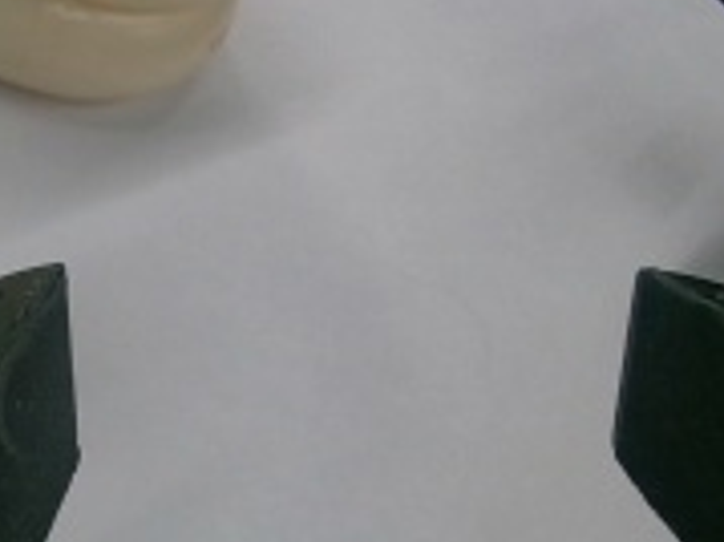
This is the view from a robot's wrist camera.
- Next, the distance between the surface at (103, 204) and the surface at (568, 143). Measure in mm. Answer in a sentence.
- From the surface at (103, 204) to the surface at (568, 143) it is 202 millimeters.
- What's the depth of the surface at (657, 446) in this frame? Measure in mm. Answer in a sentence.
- The surface at (657, 446) has a depth from the camera of 100 millimeters.
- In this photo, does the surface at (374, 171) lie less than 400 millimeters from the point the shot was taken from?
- Yes
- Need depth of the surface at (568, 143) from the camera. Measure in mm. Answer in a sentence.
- In this image, the depth of the surface at (568, 143) is roughly 353 millimeters.
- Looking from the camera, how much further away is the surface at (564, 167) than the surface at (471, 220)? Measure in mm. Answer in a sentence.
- Relative to the surface at (471, 220), the surface at (564, 167) is further back by 49 millimeters.
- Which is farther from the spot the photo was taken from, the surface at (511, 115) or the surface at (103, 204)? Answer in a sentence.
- Checking the surface at (511, 115) against the surface at (103, 204), the farther from the camera turns out to be the surface at (511, 115).
